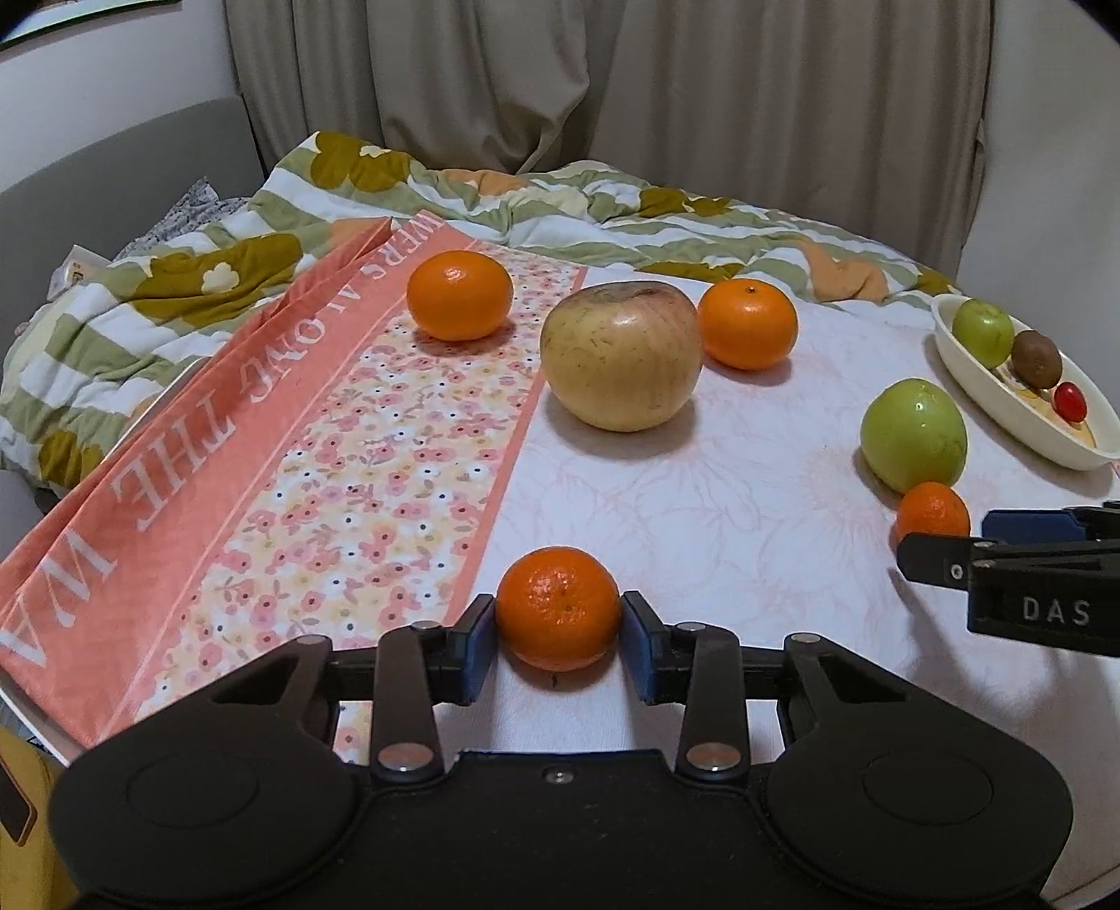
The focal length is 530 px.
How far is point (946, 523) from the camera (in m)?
0.167
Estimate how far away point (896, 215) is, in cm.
114.9
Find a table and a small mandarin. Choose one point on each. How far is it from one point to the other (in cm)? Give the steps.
Table: at (736, 491), depth: about 21.3 cm
Small mandarin: at (558, 607), depth: about 13.6 cm
Gap in the image plane: about 8.0 cm
Depth gap = 21.3 - 13.6 = 7.7 cm
Distance = sqrt(gap in the image plane^2 + depth gap^2) = sqrt(8.0^2 + 7.7^2) = 11.1 cm
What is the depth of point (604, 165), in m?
1.181
